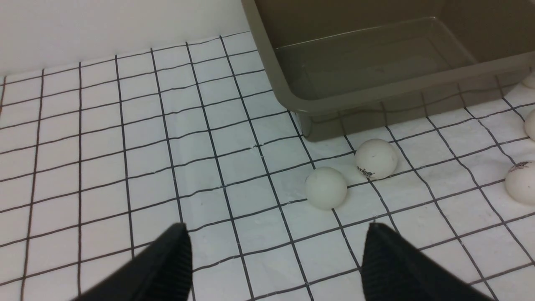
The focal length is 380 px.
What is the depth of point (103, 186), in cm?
39.8
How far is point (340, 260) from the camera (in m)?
0.34
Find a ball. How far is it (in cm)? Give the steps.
Location: (326, 184)
Edge pixels: (304, 188), (346, 188)
Apparent size = 346 − 304 = 42 px
True size ≈ 3.9 cm
Distance = focal length × true size ÷ apparent size = 380 × 3.9 ÷ 42 = 35.3 cm
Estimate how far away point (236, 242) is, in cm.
35.2
